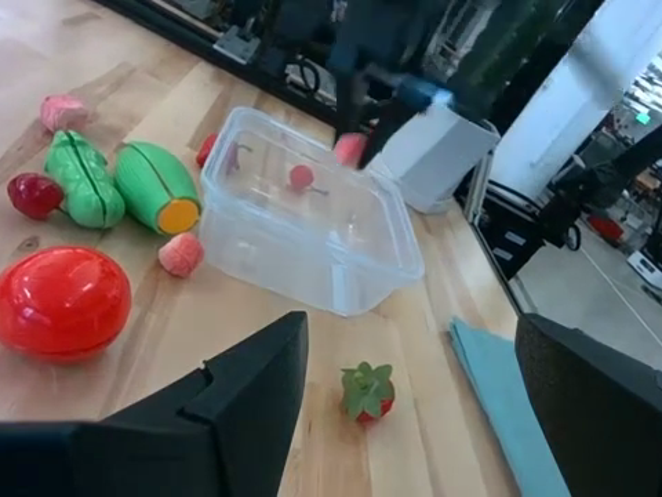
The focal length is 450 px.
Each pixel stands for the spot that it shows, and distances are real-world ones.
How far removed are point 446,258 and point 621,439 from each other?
509mm

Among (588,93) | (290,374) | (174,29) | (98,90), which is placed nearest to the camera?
(290,374)

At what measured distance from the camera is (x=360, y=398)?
279mm

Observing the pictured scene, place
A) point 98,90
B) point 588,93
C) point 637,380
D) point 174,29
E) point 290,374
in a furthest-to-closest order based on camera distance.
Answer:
point 588,93
point 174,29
point 98,90
point 290,374
point 637,380

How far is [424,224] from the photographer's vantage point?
24.45 inches

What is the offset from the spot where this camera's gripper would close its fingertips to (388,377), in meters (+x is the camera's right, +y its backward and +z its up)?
(0.018, -0.185, -0.065)

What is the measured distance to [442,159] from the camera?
0.616 metres

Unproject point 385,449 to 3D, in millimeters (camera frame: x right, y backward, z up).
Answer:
(35, -280, -128)

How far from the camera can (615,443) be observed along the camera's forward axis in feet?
0.215

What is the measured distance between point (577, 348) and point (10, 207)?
32.2cm

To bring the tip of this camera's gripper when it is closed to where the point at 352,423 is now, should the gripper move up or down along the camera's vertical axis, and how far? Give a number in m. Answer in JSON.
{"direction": "down", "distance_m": 0.091}

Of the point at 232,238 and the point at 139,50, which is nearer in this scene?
the point at 232,238

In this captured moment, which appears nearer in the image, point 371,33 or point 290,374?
point 290,374

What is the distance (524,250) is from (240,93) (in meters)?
0.665

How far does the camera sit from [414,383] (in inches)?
13.48

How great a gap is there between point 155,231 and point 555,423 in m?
0.291

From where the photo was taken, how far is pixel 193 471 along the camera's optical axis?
54mm

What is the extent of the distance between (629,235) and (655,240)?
210 millimetres

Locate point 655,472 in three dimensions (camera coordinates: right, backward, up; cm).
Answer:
(4.5, -5.7, -3.1)

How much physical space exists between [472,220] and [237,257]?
503mm

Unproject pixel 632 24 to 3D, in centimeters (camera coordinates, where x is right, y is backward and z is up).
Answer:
(217.0, -301.2, 161.9)

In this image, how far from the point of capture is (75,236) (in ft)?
0.970

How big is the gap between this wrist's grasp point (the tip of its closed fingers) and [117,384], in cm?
18.4

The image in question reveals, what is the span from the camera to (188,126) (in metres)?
0.486

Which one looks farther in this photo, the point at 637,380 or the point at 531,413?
the point at 531,413

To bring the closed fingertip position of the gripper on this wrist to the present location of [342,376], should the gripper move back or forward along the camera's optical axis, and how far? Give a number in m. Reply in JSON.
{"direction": "forward", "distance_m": 0.187}

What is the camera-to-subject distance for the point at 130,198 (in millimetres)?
316
